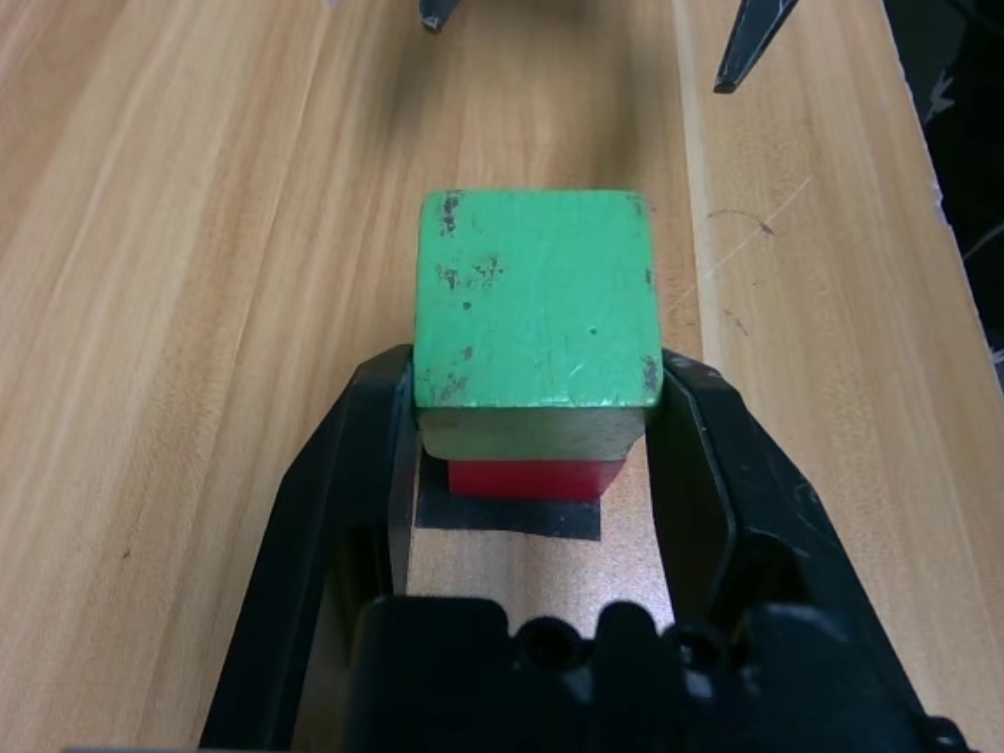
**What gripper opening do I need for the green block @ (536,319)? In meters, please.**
0.039

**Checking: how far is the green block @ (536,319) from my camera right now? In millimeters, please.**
110

